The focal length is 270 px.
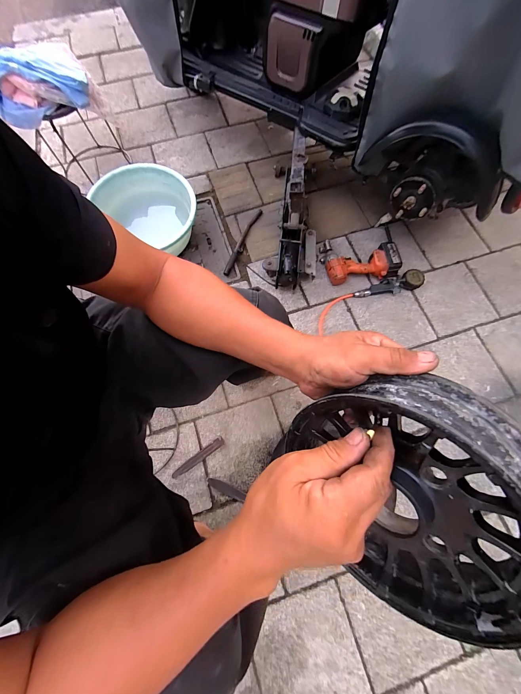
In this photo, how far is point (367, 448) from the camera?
221mm

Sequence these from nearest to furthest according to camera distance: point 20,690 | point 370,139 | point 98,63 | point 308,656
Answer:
point 20,690 < point 308,656 < point 370,139 < point 98,63

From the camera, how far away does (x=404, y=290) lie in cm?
95.7

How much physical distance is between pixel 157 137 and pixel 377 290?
3.844ft

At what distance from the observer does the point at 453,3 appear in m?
0.535

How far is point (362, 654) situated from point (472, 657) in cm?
26.5

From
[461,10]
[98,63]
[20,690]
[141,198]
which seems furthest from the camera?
[98,63]

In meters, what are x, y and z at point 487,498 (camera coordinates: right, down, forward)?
(0.172, 0.115, 0.205)

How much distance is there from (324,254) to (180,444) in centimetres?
81.0

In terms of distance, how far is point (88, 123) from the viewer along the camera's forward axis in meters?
1.171

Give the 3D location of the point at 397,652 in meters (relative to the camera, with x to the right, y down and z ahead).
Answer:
(0.335, 0.747, 0.662)

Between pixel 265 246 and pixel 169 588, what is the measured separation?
1.003 meters

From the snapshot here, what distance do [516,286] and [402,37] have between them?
839mm

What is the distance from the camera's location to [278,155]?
1141 mm

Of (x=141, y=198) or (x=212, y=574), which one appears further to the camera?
(x=141, y=198)

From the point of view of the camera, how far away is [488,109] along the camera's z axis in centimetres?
59.3

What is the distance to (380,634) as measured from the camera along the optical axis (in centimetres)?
67.0

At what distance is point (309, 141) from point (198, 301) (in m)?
1.158

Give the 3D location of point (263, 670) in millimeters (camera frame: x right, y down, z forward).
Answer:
(7, 773, 647)

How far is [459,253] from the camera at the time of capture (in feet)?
3.291

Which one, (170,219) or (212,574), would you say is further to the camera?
(170,219)

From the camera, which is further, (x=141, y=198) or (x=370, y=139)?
(x=141, y=198)

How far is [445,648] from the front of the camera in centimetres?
66.1
